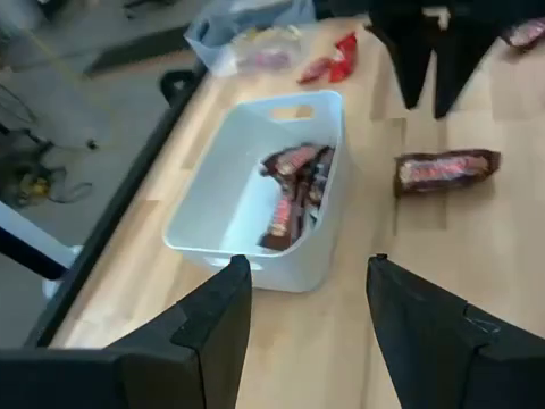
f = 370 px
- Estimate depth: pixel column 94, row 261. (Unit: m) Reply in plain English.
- In this image, the depth of pixel column 94, row 261 is roughly 0.465 m.
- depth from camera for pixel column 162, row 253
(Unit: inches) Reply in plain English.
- The range from the camera to pixel column 162, row 253 is 17.1 in.
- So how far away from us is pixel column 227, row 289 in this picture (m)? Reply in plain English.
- The estimated depth of pixel column 227, row 289 from the camera is 0.083 m.
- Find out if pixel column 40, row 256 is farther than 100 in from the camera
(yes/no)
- no
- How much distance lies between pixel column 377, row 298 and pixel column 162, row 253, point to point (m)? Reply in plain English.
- The Euclidean distance from pixel column 377, row 298 to pixel column 162, row 253 measures 0.375 m.
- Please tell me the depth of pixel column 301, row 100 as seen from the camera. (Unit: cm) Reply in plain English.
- In camera coordinates, pixel column 301, row 100 has a depth of 39.0 cm.
